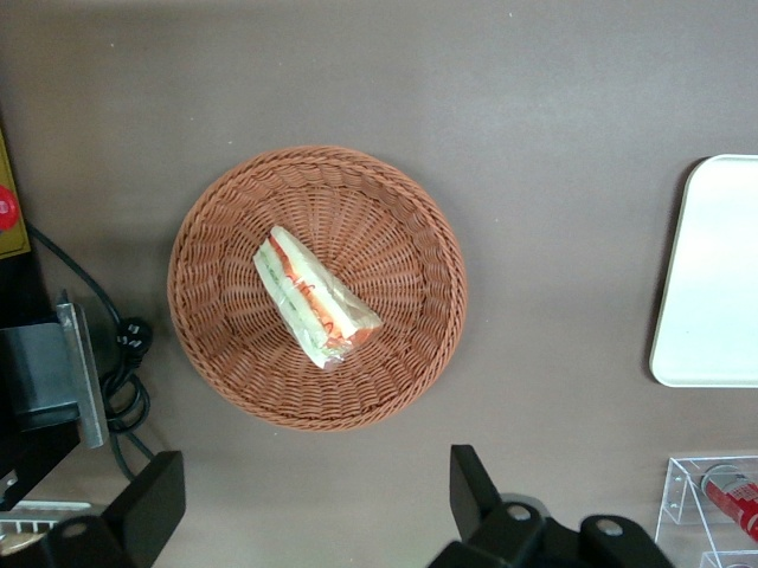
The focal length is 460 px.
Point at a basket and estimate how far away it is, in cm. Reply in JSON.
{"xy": [212, 343], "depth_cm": 48.0}
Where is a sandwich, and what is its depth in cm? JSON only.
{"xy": [315, 298], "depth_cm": 40.6}
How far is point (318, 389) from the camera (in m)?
0.515
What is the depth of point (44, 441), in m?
0.453
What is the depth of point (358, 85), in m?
0.452
